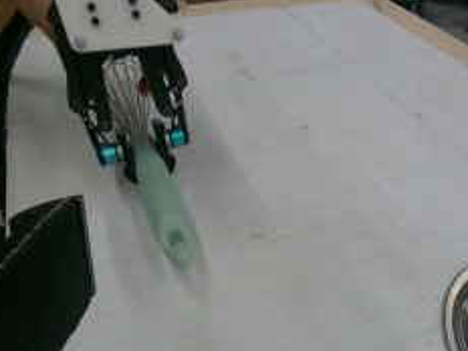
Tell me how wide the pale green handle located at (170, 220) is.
2.3 centimetres
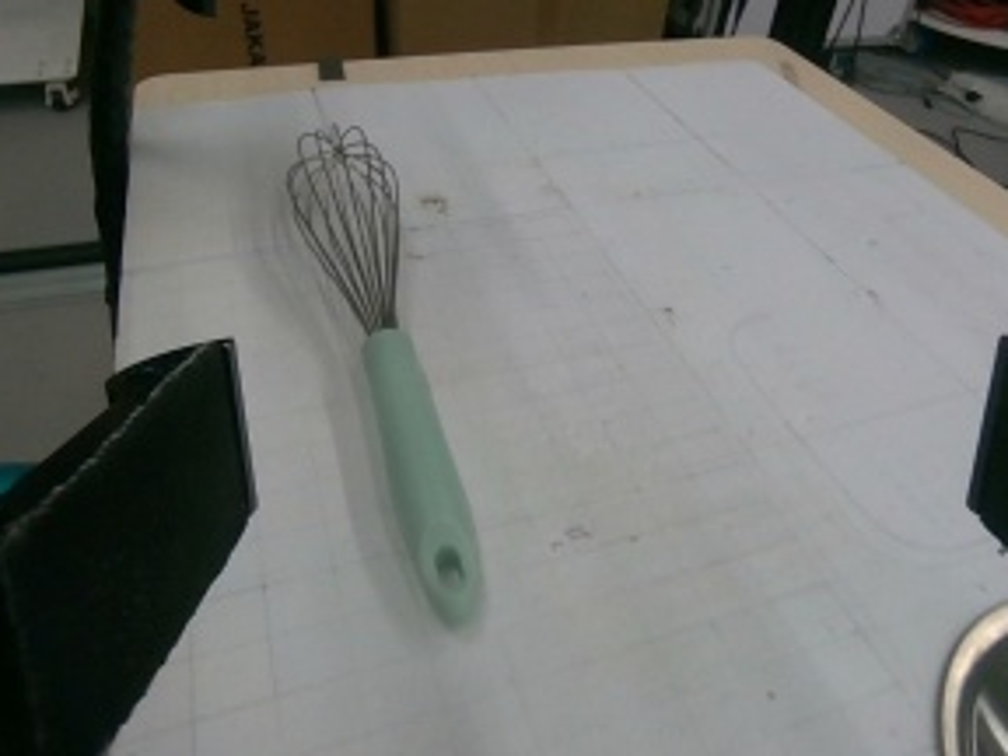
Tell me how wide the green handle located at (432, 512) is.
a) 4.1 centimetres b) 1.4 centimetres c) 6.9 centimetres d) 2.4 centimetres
d)
